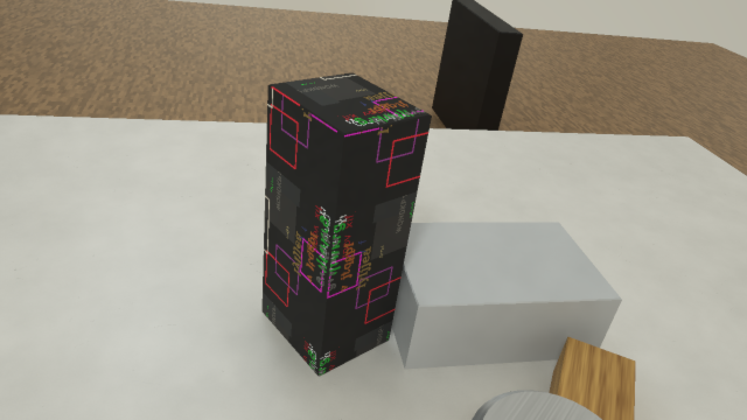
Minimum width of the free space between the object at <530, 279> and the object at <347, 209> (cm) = 0.5
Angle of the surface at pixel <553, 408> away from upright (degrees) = 90
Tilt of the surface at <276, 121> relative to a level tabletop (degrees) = 90
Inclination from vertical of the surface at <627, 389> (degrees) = 89
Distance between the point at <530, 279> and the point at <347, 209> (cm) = 16.2
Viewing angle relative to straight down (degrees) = 58
